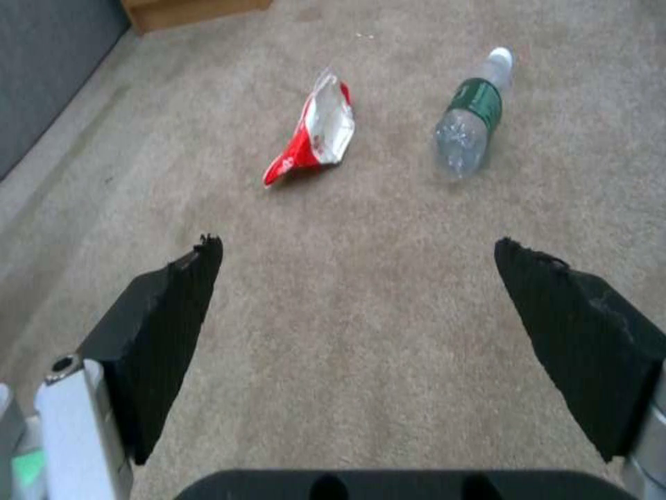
Estimate the distance from the camera to pixel (88, 280).
1) 46.8 centimetres 2) 98.3 centimetres 3) 206.7 centimetres
1)
Work out how far pixel (96, 277) is from pixel (88, 280). [centimeters]
1.2 centimetres
Find the distance between pixel (96, 277) and the camera.
1) 14.9 centimetres 2) 46.7 centimetres 3) 26.4 centimetres 4) 8.4 centimetres
2)
Which is nearer in depth, pixel (353, 364) or pixel (21, 289)?
1) pixel (21, 289) 2) pixel (353, 364)
2)
Pixel (185, 241) — depth?
1) 46.2 centimetres 2) 92.0 centimetres 3) 65.2 centimetres
1)
